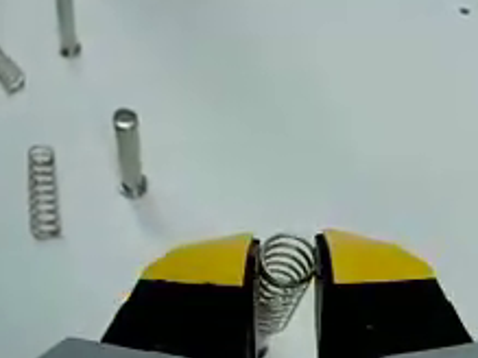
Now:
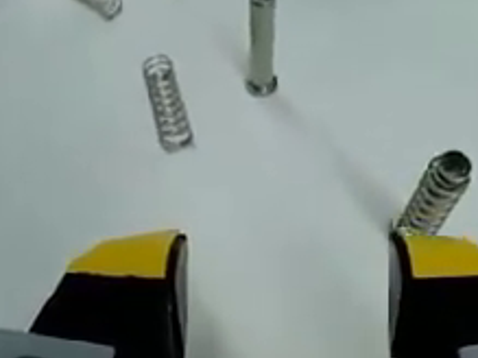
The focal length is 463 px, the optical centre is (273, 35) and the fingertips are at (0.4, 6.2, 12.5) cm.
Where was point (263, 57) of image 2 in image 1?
[129, 168]
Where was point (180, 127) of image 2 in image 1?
[52, 217]
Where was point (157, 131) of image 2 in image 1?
[31, 218]
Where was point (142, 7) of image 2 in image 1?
[41, 87]
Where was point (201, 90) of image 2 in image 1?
[78, 183]
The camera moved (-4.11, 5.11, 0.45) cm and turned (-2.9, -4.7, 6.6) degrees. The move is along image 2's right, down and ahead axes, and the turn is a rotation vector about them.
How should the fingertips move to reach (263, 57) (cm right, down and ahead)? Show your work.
Same point in image 1: (129, 168)
Lens distortion: too large to triangulate
Depth ≈ 21.5 cm
Right of the camera = (x - centre x) · depth / focal length = (263 - 273) · 21.5 / 463 = -0.5 cm
Down from the camera = (y - centre y) · depth / focal length = (57 - 35) · 21.5 / 463 = 1.0 cm
Offset = (right, down, depth) - fingertips = (-0.5, 1.0, 21.5) - (0.4, 6.2, 12.5) = (-0.9, -5.2, 9.0) cm
If I closed now, would that point be between the fingertips? no
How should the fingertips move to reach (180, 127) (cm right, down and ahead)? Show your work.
Same point in image 1: (52, 217)
Lens distortion: too large to triangulate
Depth ≈ 20.9 cm
Right of the camera ≈ -4.3 cm
Down from the camera ≈ 4.3 cm
Offset = (right, down, depth) - fingertips = (-4.3, 4.3, 20.9) - (0.4, 6.2, 12.5) = (-4.7, -1.9, 8.4) cm
If I closed now, would that point be between the fingertips? no
